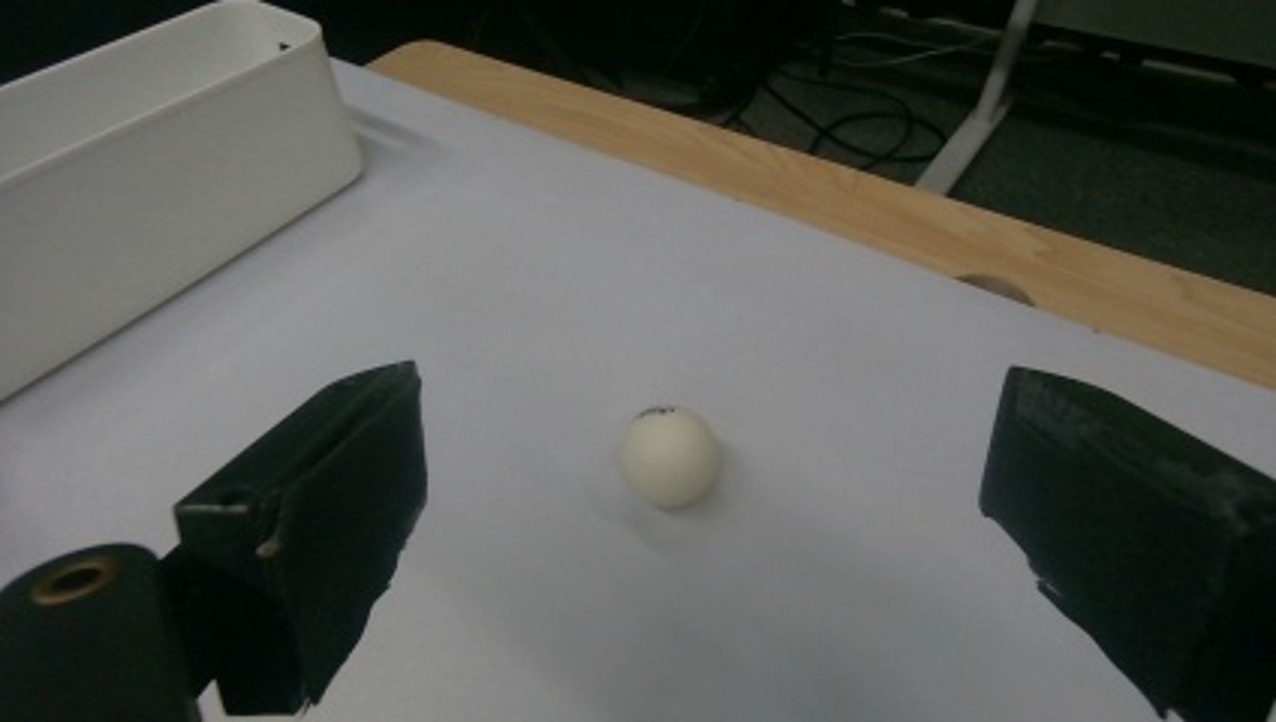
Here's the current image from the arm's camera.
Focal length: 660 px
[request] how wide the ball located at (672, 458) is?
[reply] 40 millimetres
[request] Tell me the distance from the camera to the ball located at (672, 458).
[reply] 246 millimetres
